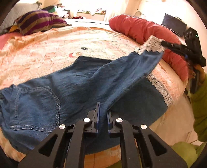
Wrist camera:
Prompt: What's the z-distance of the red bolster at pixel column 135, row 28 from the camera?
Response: The red bolster at pixel column 135, row 28 sits about 54.7 cm away.

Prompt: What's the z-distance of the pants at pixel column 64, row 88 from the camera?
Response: The pants at pixel column 64, row 88 sits about 13.4 cm away.

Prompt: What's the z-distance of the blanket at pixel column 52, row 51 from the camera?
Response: The blanket at pixel column 52, row 51 sits about 26.4 cm away.

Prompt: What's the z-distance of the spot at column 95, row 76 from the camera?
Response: The spot at column 95, row 76 sits about 15.8 cm away.

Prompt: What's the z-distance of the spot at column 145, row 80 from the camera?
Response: The spot at column 145, row 80 sits about 23.7 cm away.

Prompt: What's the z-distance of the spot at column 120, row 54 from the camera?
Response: The spot at column 120, row 54 sits about 35.5 cm away.

